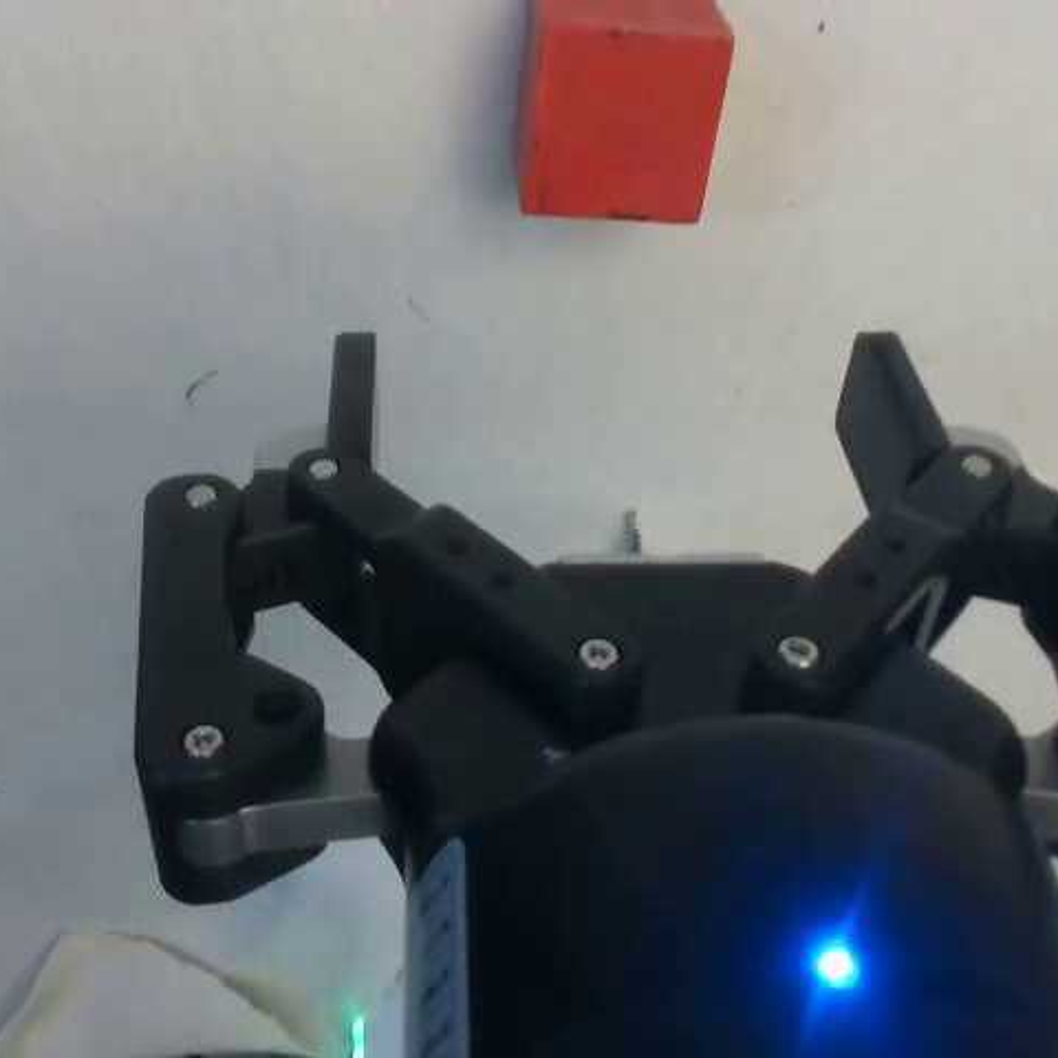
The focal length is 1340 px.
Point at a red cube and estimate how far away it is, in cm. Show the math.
Location: (627, 76)
Edge pixels: (521, 101), (719, 113)
Size in pixels = sqrt((719 - 521)**2 + (113 - 101)**2) = 198 px
Physical size ~ 5.1 cm
Depth = focal length * physical size / size in pixels = 1340 * 5.1 / 198 = 34.5 cm
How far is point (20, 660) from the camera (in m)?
0.51
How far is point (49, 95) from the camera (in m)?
0.39
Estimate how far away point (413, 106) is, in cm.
39.3
